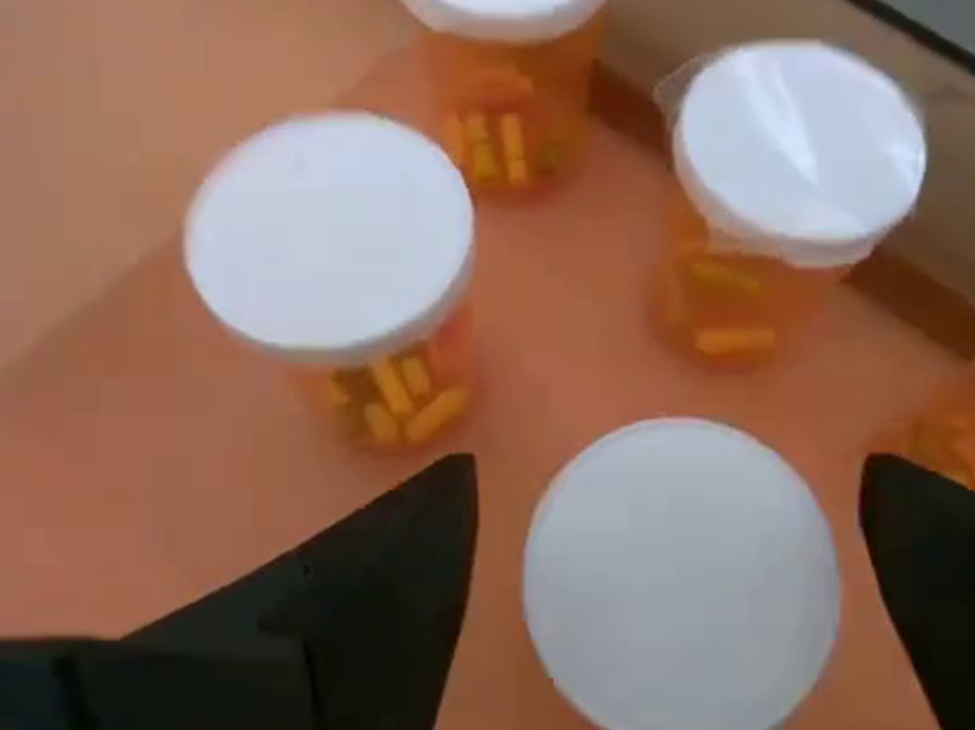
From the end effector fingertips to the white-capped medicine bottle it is 1.4 centimeters.
